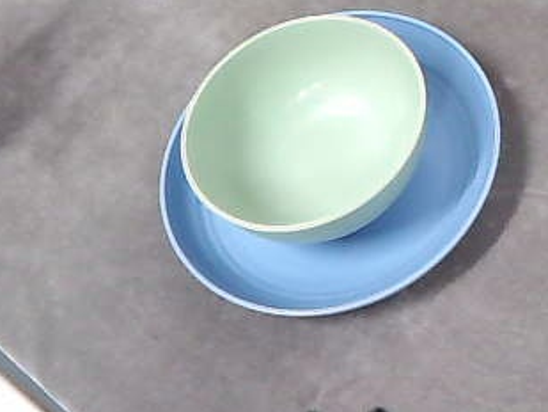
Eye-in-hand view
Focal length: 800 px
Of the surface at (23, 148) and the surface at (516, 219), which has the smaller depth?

surface at (516, 219)

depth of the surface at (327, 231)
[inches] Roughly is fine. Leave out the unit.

16

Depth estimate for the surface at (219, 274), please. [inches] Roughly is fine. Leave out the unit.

18

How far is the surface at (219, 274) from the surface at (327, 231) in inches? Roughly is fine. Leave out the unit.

3

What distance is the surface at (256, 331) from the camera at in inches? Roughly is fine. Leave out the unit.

17

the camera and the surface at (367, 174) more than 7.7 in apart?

yes

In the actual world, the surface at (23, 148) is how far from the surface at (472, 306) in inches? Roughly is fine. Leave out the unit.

13

